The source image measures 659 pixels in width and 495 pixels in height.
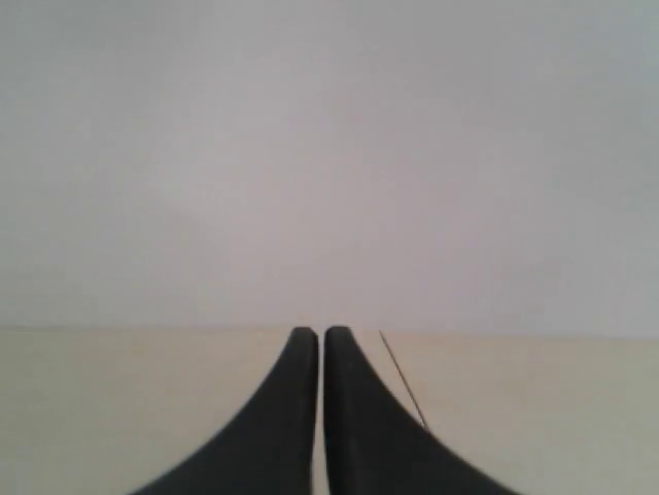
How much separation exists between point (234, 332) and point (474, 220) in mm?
353

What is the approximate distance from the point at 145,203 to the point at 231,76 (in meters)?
0.166

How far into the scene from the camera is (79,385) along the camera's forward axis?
55.6cm

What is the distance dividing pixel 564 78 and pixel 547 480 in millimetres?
435

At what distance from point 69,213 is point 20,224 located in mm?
50

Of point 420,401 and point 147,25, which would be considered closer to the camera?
point 147,25

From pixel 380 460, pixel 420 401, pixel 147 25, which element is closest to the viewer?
pixel 380 460

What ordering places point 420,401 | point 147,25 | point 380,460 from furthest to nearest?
point 420,401 > point 147,25 > point 380,460

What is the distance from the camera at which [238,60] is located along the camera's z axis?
19.69 inches

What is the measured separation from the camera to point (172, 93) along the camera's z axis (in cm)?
50.2

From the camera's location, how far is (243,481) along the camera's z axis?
6.1cm

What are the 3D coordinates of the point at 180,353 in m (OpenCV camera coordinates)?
(-0.183, 0.159, 0.635)

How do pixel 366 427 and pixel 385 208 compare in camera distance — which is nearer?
pixel 366 427

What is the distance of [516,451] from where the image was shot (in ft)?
1.833

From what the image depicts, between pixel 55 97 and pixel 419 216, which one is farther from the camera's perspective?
pixel 419 216

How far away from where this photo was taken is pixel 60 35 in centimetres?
45.7

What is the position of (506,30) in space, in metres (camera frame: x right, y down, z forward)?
(0.190, -0.208, 0.545)

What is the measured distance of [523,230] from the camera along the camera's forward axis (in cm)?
68.1

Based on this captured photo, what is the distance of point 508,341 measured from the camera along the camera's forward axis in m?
0.754

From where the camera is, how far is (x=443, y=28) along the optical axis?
20.84 inches

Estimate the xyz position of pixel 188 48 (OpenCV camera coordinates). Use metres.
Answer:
(-0.132, -0.168, 0.485)

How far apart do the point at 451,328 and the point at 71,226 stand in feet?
1.698

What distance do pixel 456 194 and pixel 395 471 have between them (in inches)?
23.40
